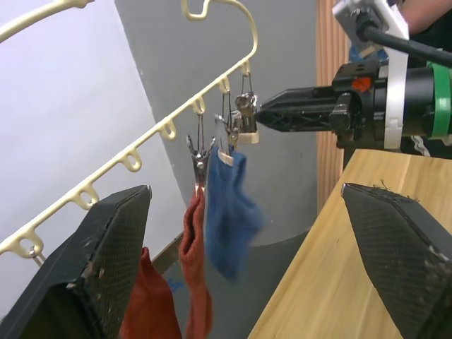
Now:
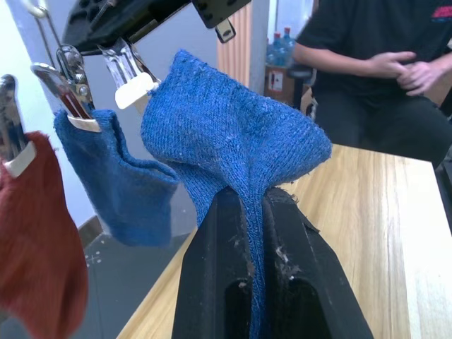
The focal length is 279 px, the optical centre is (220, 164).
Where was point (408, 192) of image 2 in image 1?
out of view
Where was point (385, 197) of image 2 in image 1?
out of view
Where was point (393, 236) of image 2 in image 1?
out of view
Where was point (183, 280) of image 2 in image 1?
on the gripper
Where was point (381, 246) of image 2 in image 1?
out of view
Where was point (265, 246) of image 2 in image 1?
on the gripper
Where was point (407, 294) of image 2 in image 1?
out of view
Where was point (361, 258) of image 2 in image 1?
out of view
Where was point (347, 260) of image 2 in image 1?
out of view
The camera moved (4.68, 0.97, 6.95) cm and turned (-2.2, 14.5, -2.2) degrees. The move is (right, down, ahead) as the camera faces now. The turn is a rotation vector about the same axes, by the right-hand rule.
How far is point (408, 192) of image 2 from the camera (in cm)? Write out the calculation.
Same point in image 1: out of view, so can't triangulate
Estimated depth ≈ 39.3 cm
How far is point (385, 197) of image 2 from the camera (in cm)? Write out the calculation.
Same point in image 1: out of view, so can't triangulate
Estimated depth ≈ 38.7 cm
